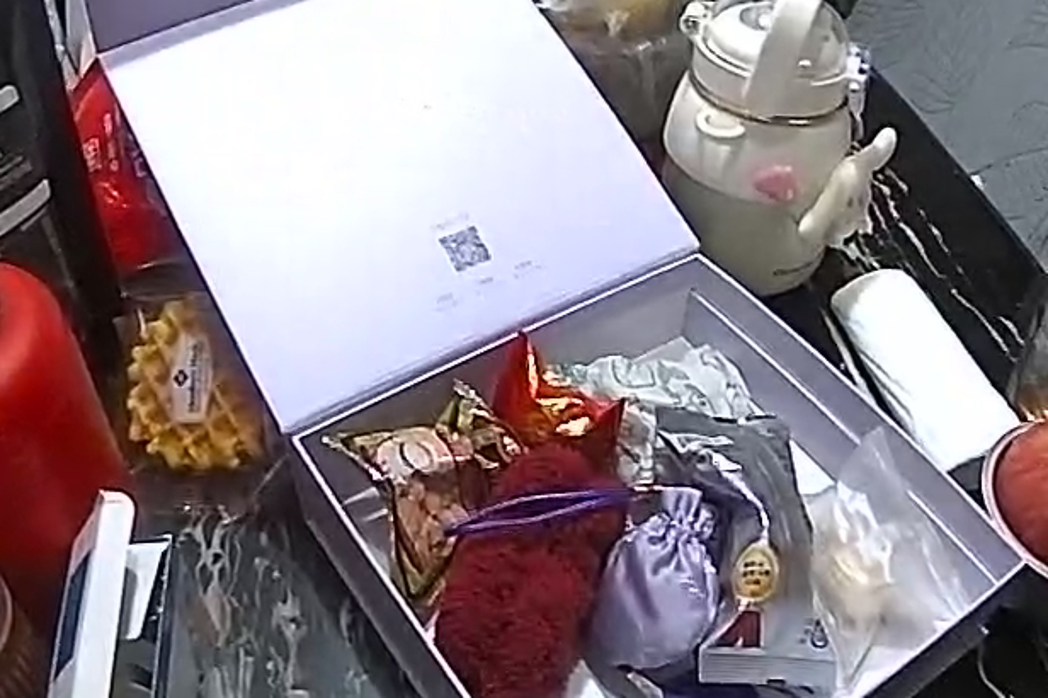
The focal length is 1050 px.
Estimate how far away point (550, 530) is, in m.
0.400
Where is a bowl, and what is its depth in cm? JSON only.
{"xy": [1036, 596], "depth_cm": 40.0}
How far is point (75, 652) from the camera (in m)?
0.326
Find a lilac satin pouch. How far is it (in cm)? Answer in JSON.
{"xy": [657, 596], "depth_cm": 39.3}
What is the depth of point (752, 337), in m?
0.494
